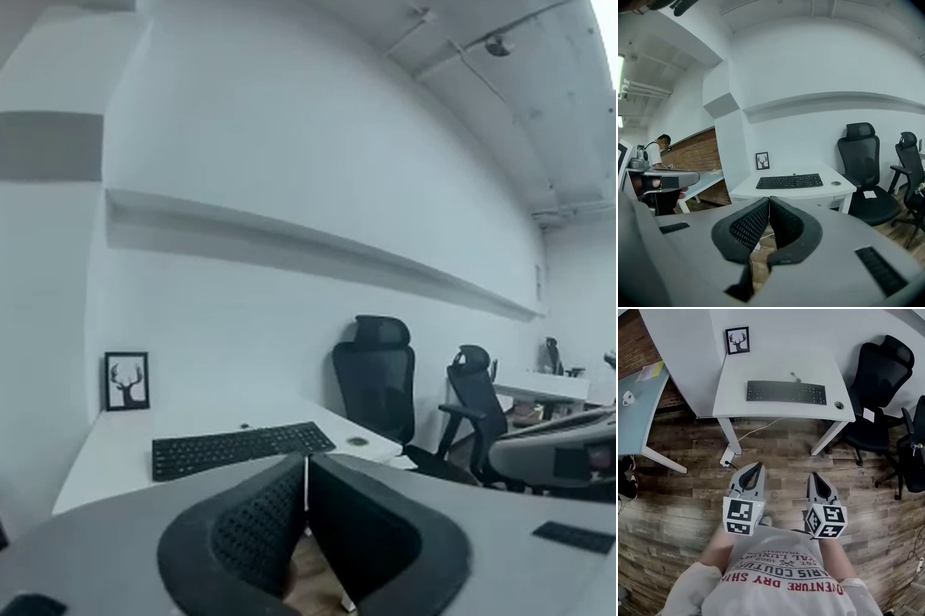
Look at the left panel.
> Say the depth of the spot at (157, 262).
85.8 centimetres
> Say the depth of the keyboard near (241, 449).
54.0 centimetres
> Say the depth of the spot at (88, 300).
60.6 centimetres
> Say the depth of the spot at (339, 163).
113.4 centimetres
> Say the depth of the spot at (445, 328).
189.3 centimetres
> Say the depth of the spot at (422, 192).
150.6 centimetres
